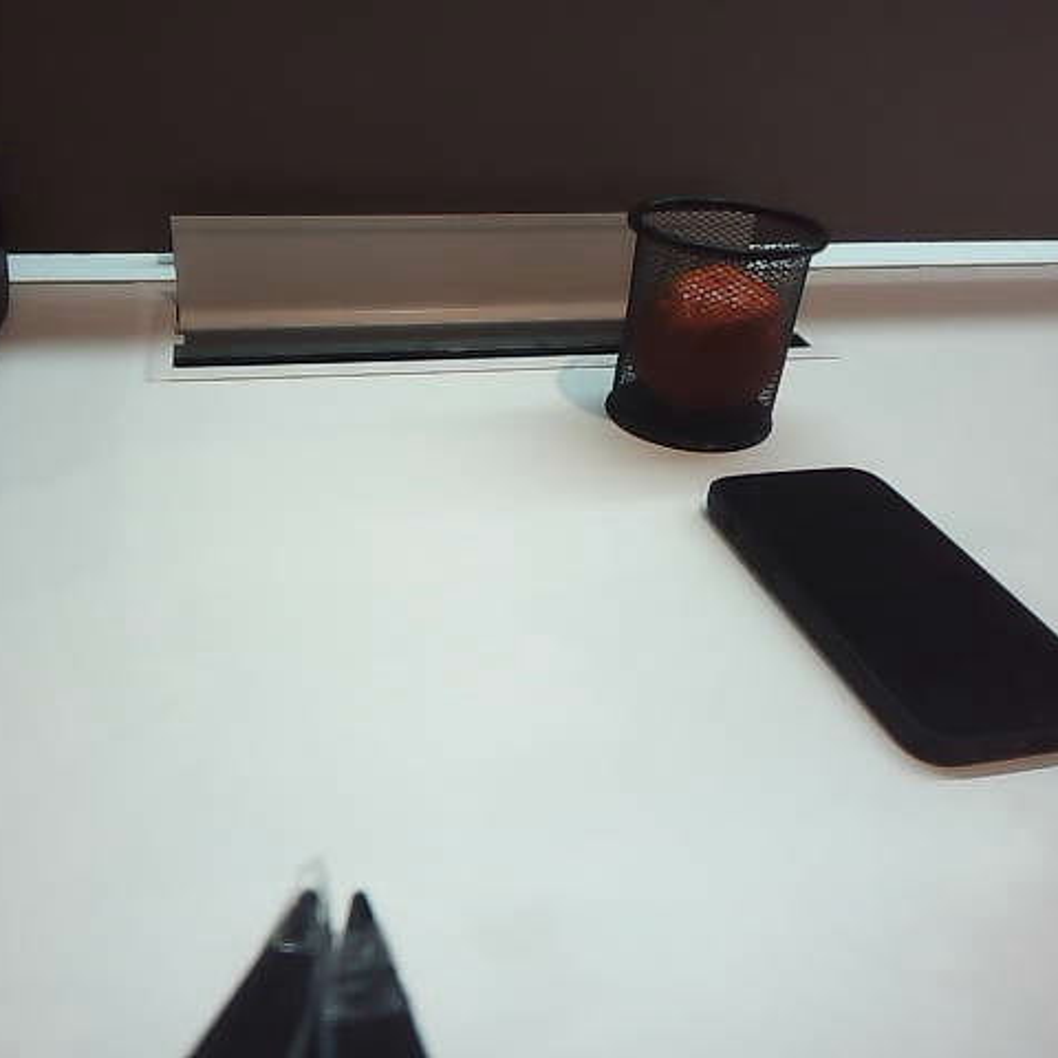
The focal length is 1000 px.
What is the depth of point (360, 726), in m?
0.305
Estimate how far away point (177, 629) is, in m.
0.341
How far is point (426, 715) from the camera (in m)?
0.310
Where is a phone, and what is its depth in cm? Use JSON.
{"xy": [959, 671], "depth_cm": 32.0}
